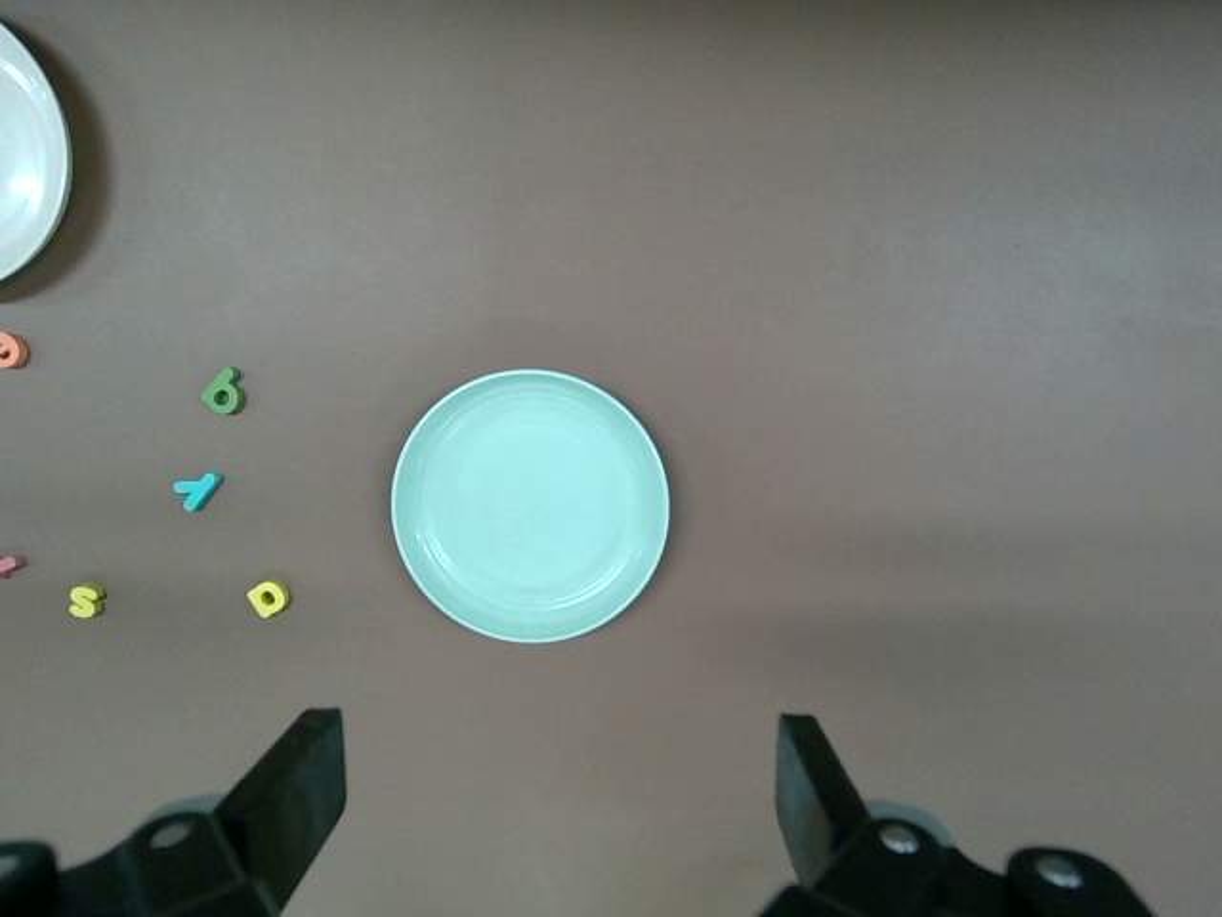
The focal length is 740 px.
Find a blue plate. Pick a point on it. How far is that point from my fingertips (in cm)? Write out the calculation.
Where the fingertips would meet: pixel (567, 730), depth ≈ 16.4 cm
Blue plate: pixel (527, 495), depth ≈ 54.7 cm
Forward = object depth - fingertip depth = 54.7 - 16.4 = 38.3 cm
Right of the fingertips ≈ -5.4 cm
Down from the fingertips ≈ -3.4 cm
Total distance = √(forward² + right² + down²) = √(38.3² + (-5.4)² + (-3.4)²) = 38.8 cm
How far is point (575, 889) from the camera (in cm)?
59.5
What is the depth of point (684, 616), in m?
0.563
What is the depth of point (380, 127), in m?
0.519
